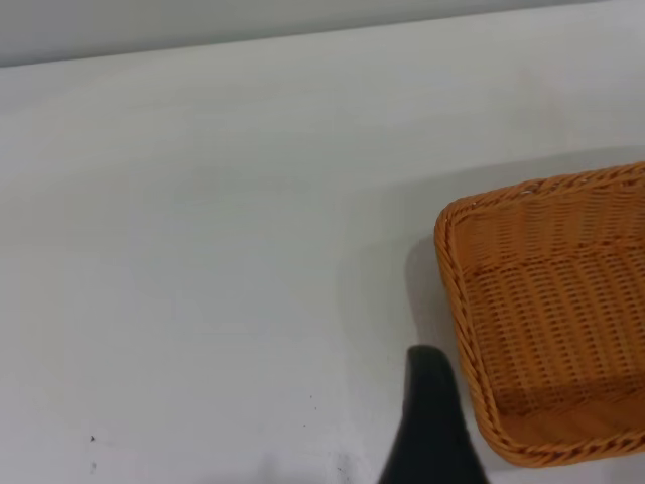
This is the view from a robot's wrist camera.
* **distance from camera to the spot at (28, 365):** 50.1 centimetres.
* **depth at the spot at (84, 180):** 56.6 centimetres.
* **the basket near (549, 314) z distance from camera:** 52.6 centimetres.
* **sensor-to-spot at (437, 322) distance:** 53.2 centimetres.
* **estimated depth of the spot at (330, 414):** 49.8 centimetres.
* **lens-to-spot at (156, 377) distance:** 50.2 centimetres.
